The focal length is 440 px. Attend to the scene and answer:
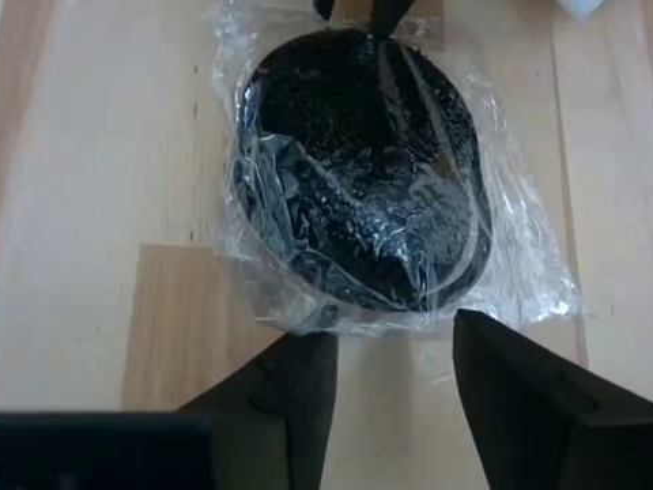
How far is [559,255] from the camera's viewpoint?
0.458 ft

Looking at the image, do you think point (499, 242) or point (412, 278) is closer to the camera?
point (412, 278)

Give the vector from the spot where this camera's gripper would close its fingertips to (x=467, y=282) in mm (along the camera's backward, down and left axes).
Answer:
(-12, -9, -22)

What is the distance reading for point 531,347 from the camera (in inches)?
3.08

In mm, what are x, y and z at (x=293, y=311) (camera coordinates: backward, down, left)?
(-118, 18, 9)

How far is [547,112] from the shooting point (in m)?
0.15

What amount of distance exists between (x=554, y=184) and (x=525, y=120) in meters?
0.03

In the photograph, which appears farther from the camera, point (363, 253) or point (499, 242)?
point (499, 242)

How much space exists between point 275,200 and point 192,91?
0.04m

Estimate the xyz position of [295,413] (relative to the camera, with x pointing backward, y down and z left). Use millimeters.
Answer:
(-65, 25, 4)

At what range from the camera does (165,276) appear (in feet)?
0.39

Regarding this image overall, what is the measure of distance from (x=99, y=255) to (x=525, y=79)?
0.487 feet

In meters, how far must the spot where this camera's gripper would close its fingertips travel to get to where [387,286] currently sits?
0.01

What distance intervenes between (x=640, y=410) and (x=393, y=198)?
0.07 meters

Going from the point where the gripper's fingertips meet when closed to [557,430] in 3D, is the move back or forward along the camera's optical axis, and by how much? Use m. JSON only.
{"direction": "back", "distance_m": 0.049}

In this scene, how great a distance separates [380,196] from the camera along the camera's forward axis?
0.389 feet

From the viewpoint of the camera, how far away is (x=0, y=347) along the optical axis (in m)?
0.11

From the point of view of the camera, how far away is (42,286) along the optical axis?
0.376 feet

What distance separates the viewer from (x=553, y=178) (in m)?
0.15

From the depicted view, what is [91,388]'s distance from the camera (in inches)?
4.37

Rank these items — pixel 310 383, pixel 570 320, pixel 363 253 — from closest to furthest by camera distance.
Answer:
pixel 310 383 < pixel 363 253 < pixel 570 320

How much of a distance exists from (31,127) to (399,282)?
10.7 centimetres

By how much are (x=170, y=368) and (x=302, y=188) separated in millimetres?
57

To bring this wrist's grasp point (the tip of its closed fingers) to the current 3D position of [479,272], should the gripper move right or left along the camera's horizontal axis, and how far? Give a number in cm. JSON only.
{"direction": "right", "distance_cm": 2.6}

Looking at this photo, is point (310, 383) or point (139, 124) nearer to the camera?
point (310, 383)

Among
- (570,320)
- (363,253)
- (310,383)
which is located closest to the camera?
(310,383)

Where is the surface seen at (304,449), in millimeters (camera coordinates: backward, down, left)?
(-71, 33, 4)
